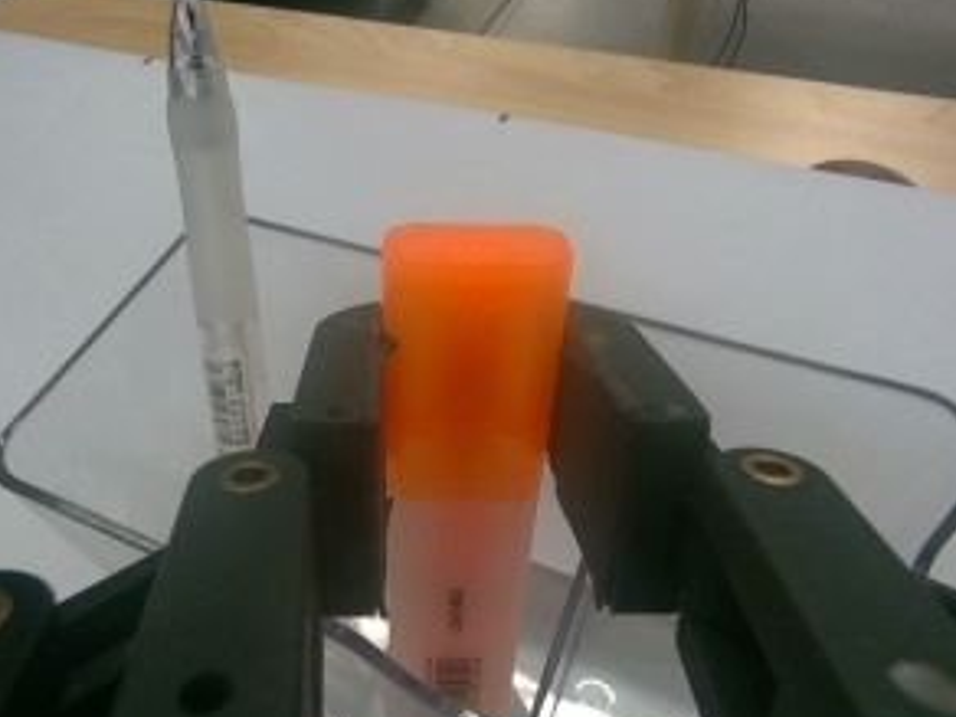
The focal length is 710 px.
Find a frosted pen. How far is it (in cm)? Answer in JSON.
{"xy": [204, 135], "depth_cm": 11.7}
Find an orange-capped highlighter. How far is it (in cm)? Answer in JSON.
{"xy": [473, 283], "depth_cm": 8.9}
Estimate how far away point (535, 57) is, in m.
0.388
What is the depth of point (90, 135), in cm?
34.0
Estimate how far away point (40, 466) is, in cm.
10.9
